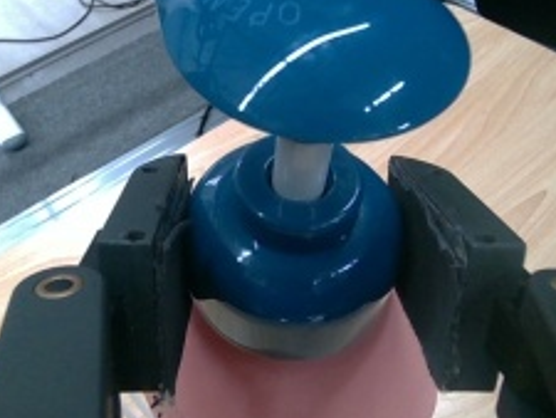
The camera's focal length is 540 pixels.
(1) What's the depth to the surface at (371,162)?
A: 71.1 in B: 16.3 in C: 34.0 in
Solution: B
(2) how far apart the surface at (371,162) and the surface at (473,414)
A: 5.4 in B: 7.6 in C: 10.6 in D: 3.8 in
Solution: B
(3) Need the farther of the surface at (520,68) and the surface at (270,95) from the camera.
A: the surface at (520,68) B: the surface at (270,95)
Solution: A
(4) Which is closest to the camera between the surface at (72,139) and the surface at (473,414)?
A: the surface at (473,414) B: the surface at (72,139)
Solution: A
